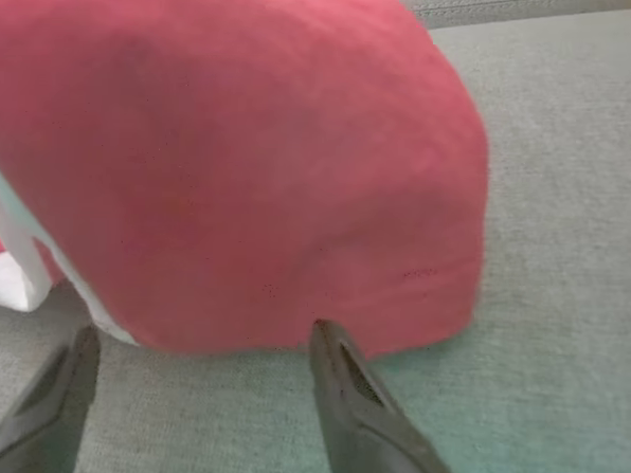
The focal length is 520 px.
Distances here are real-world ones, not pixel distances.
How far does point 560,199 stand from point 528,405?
0.08m

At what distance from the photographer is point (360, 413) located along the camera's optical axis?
0.272 ft

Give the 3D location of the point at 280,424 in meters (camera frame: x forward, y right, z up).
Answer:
(0.134, -0.009, -0.049)

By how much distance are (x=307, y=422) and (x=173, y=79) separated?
8.9cm

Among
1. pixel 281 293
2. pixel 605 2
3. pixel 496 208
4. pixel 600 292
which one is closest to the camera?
pixel 281 293

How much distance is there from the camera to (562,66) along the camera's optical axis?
274 mm

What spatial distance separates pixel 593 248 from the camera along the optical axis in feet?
0.56

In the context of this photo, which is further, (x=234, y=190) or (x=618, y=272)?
(x=618, y=272)

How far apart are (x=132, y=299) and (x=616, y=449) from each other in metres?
0.11

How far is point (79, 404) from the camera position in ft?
0.27

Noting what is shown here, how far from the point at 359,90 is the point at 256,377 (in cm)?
7.9

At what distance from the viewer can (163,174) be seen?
10.4 centimetres

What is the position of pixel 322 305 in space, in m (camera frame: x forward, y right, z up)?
(0.137, 0.002, -0.018)

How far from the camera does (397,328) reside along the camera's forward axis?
14.3cm

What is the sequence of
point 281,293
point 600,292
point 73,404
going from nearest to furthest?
point 73,404 < point 281,293 < point 600,292

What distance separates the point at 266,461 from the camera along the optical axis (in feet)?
0.42

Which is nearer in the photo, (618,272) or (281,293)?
(281,293)

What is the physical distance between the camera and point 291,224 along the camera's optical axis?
0.12 meters

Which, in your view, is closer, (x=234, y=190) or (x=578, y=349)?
(x=234, y=190)

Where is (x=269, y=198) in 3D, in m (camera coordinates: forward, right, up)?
(0.115, -0.010, 0.008)

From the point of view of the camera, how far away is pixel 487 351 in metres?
0.15

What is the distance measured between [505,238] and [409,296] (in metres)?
0.05

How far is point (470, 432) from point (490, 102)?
16.1 centimetres
